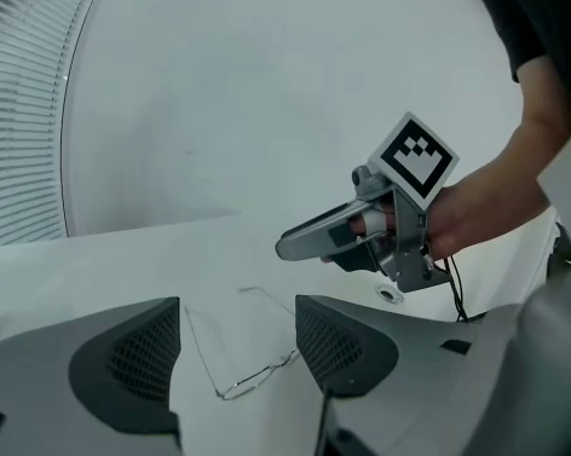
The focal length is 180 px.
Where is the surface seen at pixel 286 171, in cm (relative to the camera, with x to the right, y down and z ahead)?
(0.6, -21.6, 67.7)

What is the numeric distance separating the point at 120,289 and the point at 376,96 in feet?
3.29

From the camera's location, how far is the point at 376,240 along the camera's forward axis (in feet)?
0.59

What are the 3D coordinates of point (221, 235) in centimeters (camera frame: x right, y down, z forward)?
(-16.8, 2.2, 46.7)

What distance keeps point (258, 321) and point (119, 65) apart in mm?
869

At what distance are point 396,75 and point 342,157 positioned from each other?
0.48 metres

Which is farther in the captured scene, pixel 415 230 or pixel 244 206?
pixel 244 206

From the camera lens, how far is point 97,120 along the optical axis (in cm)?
32.8

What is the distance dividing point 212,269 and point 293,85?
0.69 metres

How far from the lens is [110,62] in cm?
28.0

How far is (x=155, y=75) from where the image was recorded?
440mm

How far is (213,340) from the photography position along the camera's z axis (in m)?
0.19

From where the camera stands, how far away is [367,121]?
2.180 feet

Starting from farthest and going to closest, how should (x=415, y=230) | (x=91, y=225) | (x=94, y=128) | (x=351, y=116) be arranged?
(x=351, y=116) → (x=91, y=225) → (x=94, y=128) → (x=415, y=230)

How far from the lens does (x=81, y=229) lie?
0.37m

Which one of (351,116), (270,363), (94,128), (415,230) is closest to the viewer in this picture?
(415,230)

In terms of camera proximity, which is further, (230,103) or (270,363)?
(230,103)

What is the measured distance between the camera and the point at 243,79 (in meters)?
0.53

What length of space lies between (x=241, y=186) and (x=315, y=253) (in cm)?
55.4

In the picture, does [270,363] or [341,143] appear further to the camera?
[341,143]

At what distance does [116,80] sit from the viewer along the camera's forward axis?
33.6 centimetres

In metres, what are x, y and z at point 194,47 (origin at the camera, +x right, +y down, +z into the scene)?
(-0.315, -0.691, 0.442)

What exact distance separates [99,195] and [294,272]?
0.67 meters
